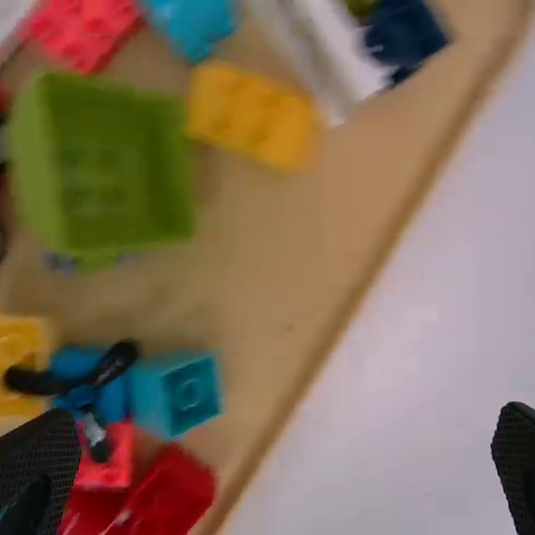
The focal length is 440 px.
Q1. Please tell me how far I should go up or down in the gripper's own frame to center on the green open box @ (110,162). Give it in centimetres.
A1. up by 3.6 cm

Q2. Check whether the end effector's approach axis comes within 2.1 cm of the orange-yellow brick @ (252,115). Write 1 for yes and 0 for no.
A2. 0

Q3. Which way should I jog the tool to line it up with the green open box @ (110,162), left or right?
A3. left

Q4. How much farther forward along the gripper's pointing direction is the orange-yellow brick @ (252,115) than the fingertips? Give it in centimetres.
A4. 13.1 cm

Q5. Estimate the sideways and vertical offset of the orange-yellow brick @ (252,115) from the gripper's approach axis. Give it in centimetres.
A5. left by 1.5 cm, up by 5.0 cm

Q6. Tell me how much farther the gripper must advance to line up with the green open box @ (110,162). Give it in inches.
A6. 4.1 in

